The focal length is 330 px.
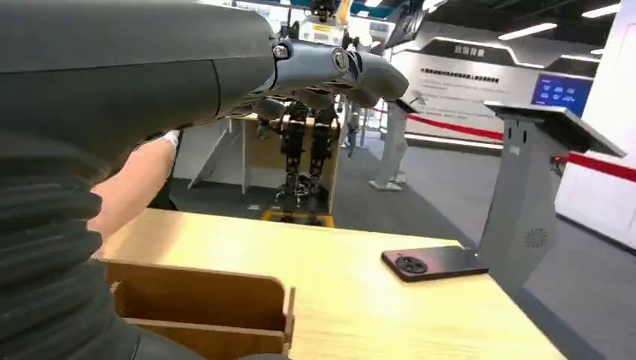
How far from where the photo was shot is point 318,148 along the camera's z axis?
2.136 m

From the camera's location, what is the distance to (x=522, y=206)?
1257 mm

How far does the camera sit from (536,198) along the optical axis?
1250mm

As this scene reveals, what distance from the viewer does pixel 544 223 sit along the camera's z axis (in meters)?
1.278

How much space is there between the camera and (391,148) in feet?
10.951

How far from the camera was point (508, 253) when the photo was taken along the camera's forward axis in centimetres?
131.8

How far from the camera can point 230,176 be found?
2.877 m

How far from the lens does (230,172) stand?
2.863 metres
